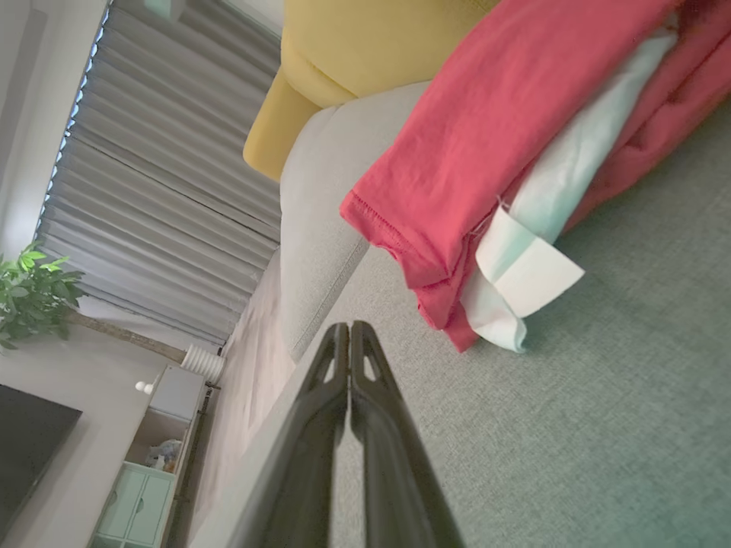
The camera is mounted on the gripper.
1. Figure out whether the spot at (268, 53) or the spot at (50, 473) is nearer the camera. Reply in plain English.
the spot at (50, 473)
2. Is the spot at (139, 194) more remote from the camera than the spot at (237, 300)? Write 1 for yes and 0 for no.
0
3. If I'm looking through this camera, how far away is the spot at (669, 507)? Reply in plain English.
Looks like 0.11 metres.
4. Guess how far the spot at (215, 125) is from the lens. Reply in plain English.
Around 3.30 metres.
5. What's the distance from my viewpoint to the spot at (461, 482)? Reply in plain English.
0.16 metres or so.
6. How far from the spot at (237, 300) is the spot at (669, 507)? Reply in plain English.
The distance is about 4.07 metres.
